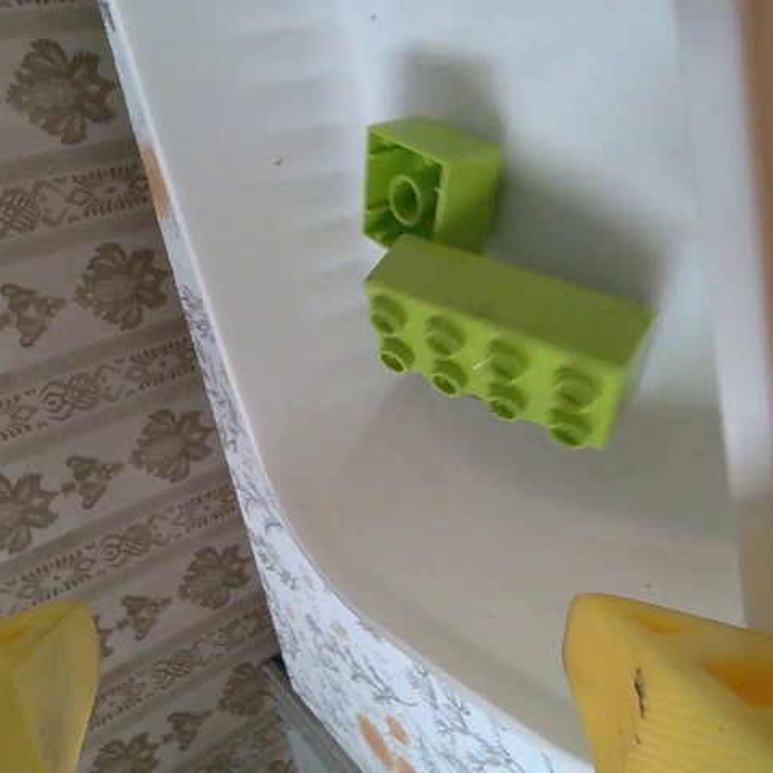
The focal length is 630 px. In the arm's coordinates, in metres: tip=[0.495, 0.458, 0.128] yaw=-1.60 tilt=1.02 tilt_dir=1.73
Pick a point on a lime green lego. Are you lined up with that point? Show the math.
Lime green lego: pixel (546, 347)
Spot straight below the gripper: (717, 403)
Offset right in the picture ≈ -0.024 m
Offset up in the picture ≈ 0.012 m
Picture right, in the arm's axes = (cos(yaw), sin(yaw)) = (cos(-1.60), sin(-1.60)) = (-0.029, -1.000)
Picture up, in the arm's axes = (-sin(yaw), cos(yaw)) = (1.000, -0.029)
Move = offset right × picture right + offset up × picture up = -0.024 × (-0.029, -1.000) + 0.012 × (1.000, -0.029) = (0.013, 0.024) m
New position = tip + move = (0.495, 0.458) + (0.013, 0.024) = (0.508, 0.482) m
Length of the move = √(0.013² + 0.024²) = 0.027 m
Lined up (within 0.02 m)? 0.027 ≥ 0.02, so no
